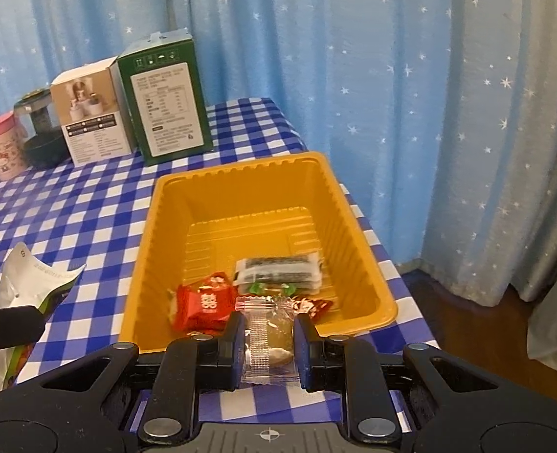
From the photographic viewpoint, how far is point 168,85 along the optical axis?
0.539 m

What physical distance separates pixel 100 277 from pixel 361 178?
2.593ft

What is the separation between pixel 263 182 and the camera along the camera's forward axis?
1.501 ft

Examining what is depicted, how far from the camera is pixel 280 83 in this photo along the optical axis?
0.877m

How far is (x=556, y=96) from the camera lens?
27.73 inches

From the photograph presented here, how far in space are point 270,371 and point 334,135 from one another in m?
0.889

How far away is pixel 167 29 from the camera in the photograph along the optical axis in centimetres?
74.4

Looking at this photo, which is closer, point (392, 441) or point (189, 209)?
point (392, 441)

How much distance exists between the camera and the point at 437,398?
6.3 centimetres

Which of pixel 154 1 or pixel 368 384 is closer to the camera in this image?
pixel 368 384

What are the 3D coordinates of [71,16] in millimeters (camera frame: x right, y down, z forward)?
(-539, -558, 734)

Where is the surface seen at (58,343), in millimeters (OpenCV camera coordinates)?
(-236, 125, 328)

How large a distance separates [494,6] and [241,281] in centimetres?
84.7

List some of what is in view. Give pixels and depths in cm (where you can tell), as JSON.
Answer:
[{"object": "dark packet", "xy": [280, 270], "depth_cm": 35.7}, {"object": "small clear-wrapped pastry", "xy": [270, 331]}, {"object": "pouch", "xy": [26, 292]}, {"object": "red packet", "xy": [207, 305], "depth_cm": 32.3}]

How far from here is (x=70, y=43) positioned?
2.554ft

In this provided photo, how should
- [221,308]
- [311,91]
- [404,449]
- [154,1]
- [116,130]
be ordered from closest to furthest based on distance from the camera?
[404,449]
[221,308]
[116,130]
[154,1]
[311,91]

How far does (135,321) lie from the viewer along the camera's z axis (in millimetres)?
273

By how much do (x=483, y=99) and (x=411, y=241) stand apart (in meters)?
0.564
